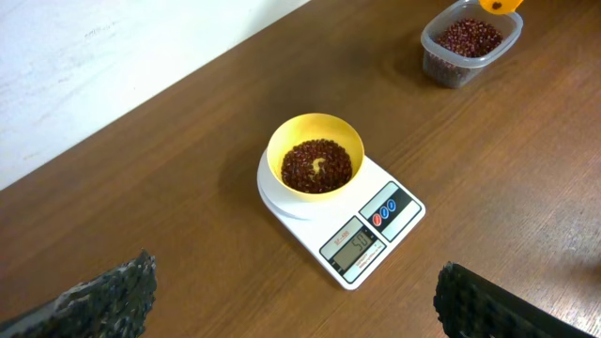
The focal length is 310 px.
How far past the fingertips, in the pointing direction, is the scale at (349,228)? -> Approx. 24.6 cm.
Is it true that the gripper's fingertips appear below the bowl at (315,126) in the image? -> Yes.
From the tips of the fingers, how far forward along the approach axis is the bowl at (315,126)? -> Approx. 32.9 cm.
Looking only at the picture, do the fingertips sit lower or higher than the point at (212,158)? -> Lower.
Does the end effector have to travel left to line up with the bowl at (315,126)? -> No.
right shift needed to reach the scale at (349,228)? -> Yes.
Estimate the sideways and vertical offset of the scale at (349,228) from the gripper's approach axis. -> Right 6.2 cm and down 16.7 cm.
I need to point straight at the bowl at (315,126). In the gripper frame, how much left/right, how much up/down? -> Right 2.0 cm and down 5.8 cm.
